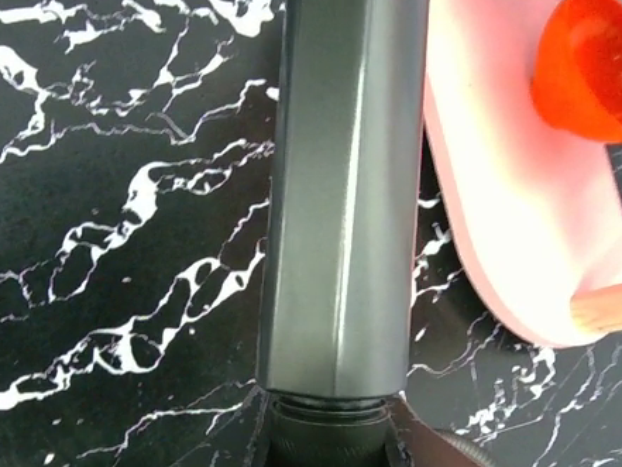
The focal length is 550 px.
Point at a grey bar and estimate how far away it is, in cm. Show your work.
Position in the image: (340, 241)
Edges: (273, 176), (416, 185)
Apparent span = √((416 − 273)² + (185 − 176)²) = 143 px
Actual span ≈ 2.6 cm
Distance from the camera = focal length × actual span / apparent span = 550 × 2.6 / 143 = 10.0 cm
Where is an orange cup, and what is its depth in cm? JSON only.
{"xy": [607, 58], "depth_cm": 39.5}
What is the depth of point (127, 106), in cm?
27.9
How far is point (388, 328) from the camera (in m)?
0.10
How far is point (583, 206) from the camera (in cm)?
41.5
